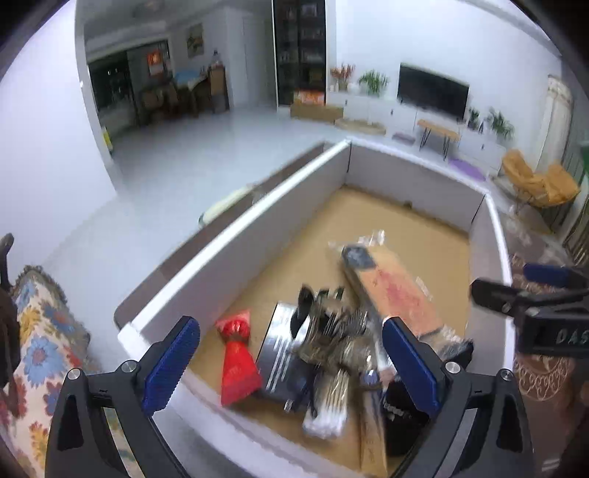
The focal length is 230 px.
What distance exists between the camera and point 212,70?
109.45 inches

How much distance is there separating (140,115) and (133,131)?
37.1 centimetres

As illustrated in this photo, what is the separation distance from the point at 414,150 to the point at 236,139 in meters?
1.995

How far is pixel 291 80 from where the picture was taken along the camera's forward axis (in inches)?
105.00

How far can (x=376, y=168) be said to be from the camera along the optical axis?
1.455 feet

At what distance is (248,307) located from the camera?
28.9 centimetres

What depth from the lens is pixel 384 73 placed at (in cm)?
199.5

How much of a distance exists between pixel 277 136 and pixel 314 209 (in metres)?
2.224

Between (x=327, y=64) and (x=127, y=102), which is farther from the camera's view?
(x=127, y=102)

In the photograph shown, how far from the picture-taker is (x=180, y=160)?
2.033 m

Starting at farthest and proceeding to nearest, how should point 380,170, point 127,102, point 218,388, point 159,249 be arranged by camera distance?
1. point 127,102
2. point 159,249
3. point 380,170
4. point 218,388

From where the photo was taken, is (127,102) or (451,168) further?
(127,102)

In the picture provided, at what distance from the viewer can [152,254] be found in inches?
46.28

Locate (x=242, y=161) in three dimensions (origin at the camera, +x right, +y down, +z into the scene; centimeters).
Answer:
(-41.5, -82.8, 187.1)

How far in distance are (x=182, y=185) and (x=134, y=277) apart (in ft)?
3.026

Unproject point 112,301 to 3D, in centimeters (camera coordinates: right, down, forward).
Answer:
(-95.2, 25.7, 93.8)

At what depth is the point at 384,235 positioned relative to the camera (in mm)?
375

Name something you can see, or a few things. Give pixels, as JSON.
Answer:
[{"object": "floral cushion", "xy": [41, 331]}, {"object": "red packet", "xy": [236, 357]}, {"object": "black box", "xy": [284, 353]}, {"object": "woven metallic hair clip", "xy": [331, 335]}]
